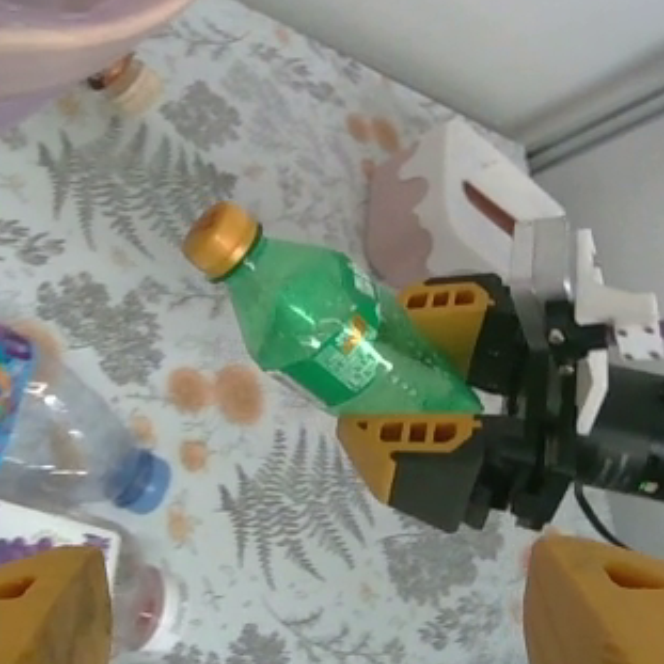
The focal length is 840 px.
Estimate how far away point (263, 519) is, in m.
0.52
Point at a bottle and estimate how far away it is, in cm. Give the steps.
Pixel: (321, 327)
Edges: (197, 222), (422, 412)
Apparent size = sqrt((422 - 197)^2 + (412 - 222)^2) = 294 px
Actual size: about 13.0 cm
Distance = focal length * actual size / apparent size = 840 * 13.0 / 294 = 37.1 cm
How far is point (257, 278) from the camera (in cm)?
35.0
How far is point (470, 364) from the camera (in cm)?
41.5
